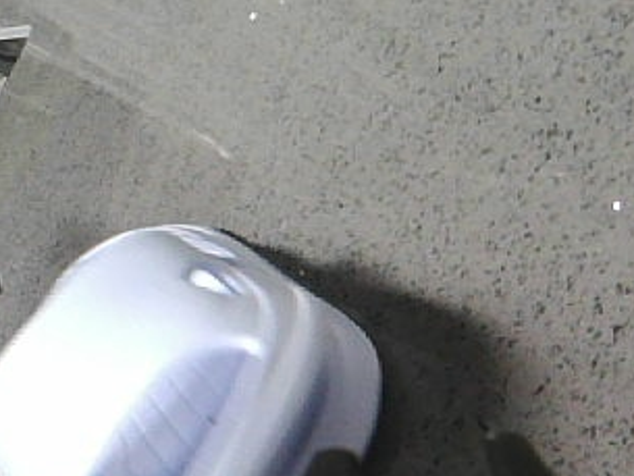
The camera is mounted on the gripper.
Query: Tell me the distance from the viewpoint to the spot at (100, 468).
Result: Its depth is about 27.3 centimeters.
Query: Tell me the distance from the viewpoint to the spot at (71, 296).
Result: Its depth is about 32.2 centimeters.
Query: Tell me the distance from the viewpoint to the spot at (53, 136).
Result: Its depth is about 73.5 centimeters.
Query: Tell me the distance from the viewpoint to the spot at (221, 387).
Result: Its depth is about 26.8 centimeters.
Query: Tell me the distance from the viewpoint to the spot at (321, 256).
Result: Its depth is about 39.9 centimeters.
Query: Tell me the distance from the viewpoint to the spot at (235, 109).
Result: Its depth is about 52.0 centimeters.
